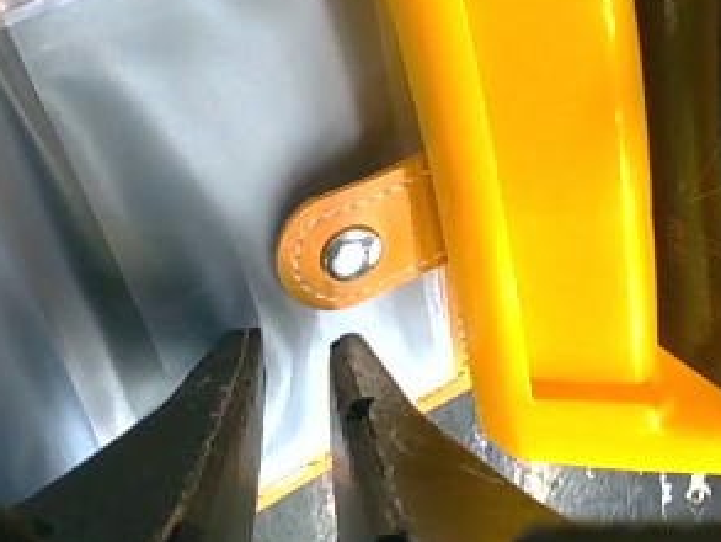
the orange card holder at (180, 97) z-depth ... 13 cm
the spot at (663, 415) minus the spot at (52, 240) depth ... 2 cm
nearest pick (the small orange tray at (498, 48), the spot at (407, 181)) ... the small orange tray at (498, 48)
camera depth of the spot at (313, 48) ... 14 cm
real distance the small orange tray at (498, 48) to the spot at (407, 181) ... 3 cm
